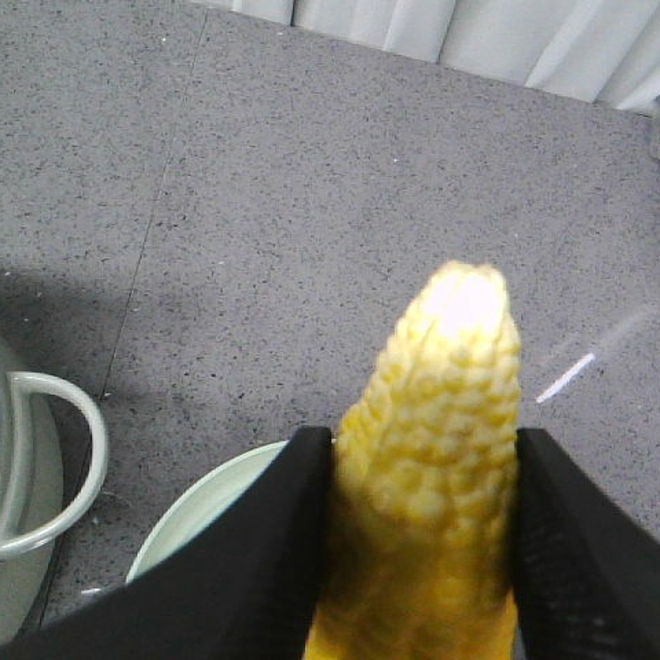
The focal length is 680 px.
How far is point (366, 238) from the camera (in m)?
0.501
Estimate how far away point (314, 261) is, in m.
0.481
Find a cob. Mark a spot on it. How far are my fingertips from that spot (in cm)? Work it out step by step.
Where the fingertips would meet: at (425, 478), depth ≈ 12.0 cm
Cob: at (422, 494), depth ≈ 10.1 cm
Ahead = object depth - fingertip depth = 10.1 - 12.0 = -1.9 cm
Right of the fingertips ≈ 0.0 cm
Down from the fingertips ≈ -0.3 cm
Total distance = sqrt(ahead^2 + right^2 + down^2) = sqrt((-1.9)^2 + 0.0^2 + (-0.3)^2) = 1.9 cm
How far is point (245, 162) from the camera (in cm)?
50.1
